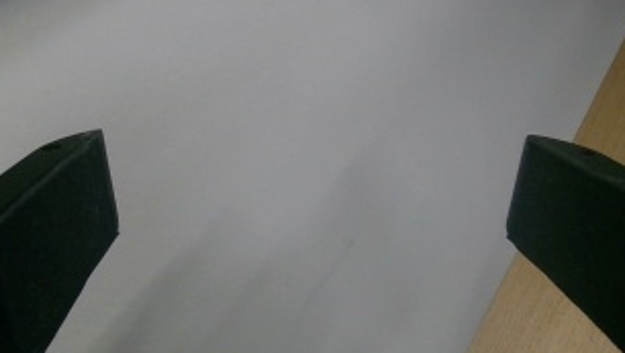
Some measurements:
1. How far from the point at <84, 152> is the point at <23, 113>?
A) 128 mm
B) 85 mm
B
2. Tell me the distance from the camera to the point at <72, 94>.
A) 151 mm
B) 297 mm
A
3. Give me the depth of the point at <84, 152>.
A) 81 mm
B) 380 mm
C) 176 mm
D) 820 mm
A
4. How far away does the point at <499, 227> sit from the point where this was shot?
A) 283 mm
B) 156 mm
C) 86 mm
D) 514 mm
B
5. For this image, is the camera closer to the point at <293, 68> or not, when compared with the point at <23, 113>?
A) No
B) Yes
A
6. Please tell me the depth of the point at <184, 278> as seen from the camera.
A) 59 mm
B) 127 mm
B
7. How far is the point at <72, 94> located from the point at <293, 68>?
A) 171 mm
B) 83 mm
B
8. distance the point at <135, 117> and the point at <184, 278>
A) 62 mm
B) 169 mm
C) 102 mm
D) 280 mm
A
